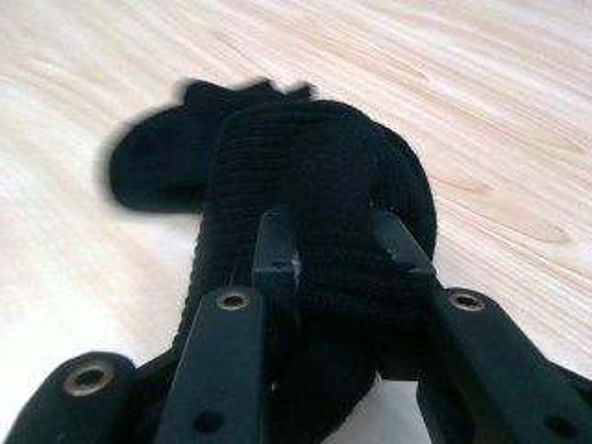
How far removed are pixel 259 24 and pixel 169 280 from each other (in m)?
0.211

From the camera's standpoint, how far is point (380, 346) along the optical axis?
0.080m

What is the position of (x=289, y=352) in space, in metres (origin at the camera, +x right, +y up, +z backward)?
(-0.001, -0.026, -0.081)

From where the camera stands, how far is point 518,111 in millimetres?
243

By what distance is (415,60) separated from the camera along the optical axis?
27.1 cm

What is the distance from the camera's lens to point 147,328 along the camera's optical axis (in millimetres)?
165

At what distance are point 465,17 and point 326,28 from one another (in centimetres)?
10.6

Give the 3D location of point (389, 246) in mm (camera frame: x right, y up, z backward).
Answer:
(20, -5, -85)

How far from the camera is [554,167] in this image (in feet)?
0.712

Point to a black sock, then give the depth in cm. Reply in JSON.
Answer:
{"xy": [320, 174], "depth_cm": 9.5}

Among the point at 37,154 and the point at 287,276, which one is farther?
the point at 37,154

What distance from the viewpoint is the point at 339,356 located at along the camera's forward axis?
0.078m

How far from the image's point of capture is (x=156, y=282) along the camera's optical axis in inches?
6.97

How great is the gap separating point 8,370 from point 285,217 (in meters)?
0.139

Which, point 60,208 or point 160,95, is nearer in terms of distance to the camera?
point 60,208

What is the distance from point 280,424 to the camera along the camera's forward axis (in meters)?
0.078

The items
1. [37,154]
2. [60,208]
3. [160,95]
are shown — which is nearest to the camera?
[60,208]

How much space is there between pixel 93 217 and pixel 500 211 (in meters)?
0.202
